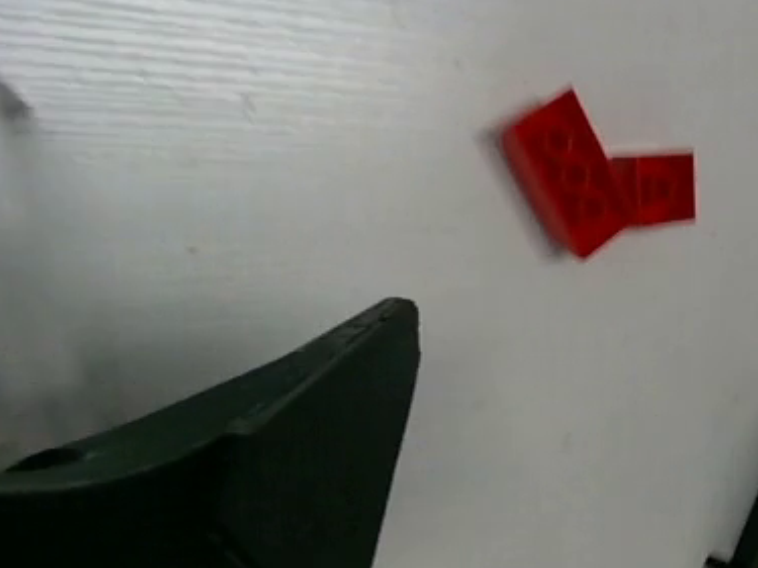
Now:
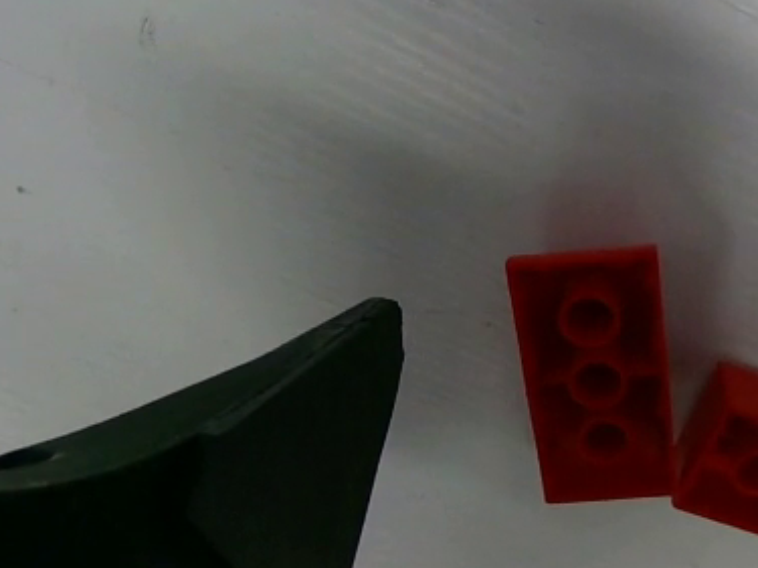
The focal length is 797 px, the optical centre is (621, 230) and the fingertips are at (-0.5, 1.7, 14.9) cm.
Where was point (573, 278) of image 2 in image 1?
[543, 117]
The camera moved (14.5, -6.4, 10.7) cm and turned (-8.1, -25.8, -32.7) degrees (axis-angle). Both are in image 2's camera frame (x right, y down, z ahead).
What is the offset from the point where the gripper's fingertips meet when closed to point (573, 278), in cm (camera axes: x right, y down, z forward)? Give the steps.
Match in image 1: (543, 117)
Lens distortion: small
Without the rotation = (543, 117) rotated by (8.1, 25.8, 32.7) degrees = (1018, 71)
Shift in x = 1018 - 573 = 445 px
Pixels from centre = 1018 - 621 = 397 px
Depth = (focal length * move right - pixels from centre * move ahead) / shift = (797 * 14.5 - 397 * 10.7) / 445 = (11556.5 - 4247.9) / 445 = 7308.6 / 445 = 16.4 cm
Right of the camera = (x - centre x) * depth / focal length = (573 - 621) * 16.4 / 797 = -1.0 cm
Down from the camera = (y - centre y) * depth / focal length = (278 - 230) * 16.4 / 797 = 1.0 cm
Offset = (right, down, depth) - fingertips = (-1.0, 1.0, 16.4) - (-0.5, 1.7, 14.9) = (-0.5, -0.7, 1.5) cm
Would closing now pinch that exact spot? maybe
